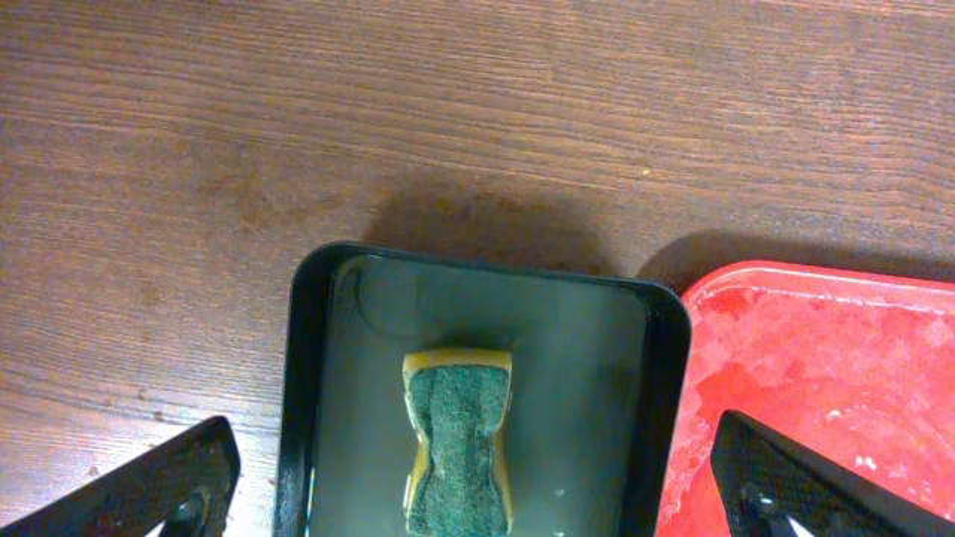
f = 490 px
L/R of the red tray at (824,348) w.r.t. gripper = right
sideways offset of the sponge from fingertips (inches) = left by 0.4
fingers to the red tray forward along the gripper's pointing direction (inches) = 5.8
